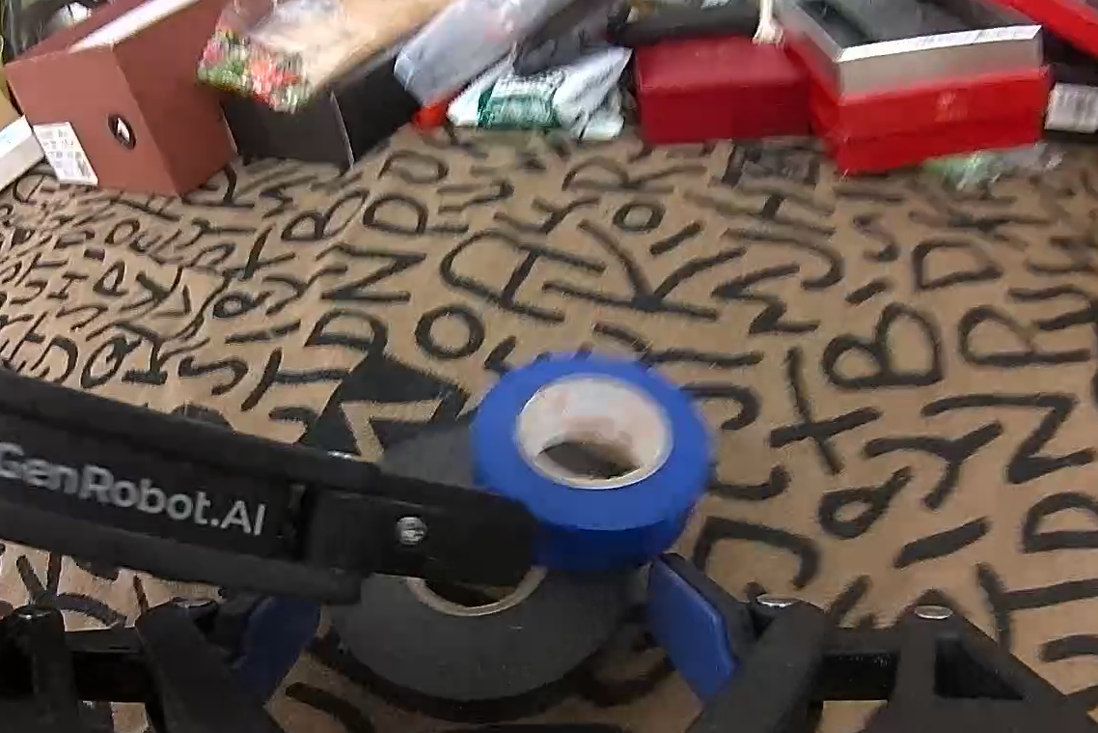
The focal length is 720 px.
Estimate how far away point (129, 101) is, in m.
0.349
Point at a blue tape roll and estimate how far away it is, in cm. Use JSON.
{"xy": [594, 522], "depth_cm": 15.4}
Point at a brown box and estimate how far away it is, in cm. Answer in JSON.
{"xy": [112, 95], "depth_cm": 35.1}
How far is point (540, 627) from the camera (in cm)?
15.8
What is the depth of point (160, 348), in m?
0.285
